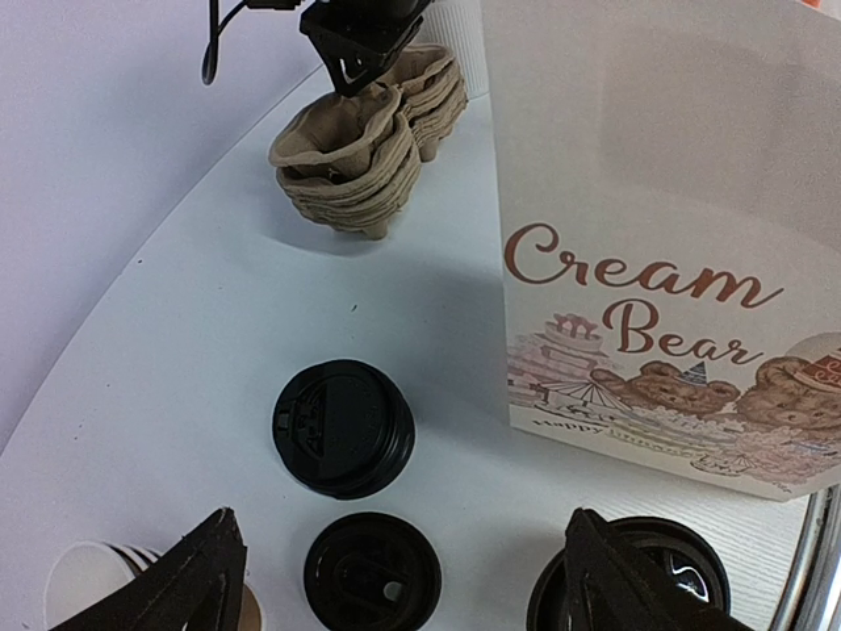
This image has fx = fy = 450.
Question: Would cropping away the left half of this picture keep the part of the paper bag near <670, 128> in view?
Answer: yes

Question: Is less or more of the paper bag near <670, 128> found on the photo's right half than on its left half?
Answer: more

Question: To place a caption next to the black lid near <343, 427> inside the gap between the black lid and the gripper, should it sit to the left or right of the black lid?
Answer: right

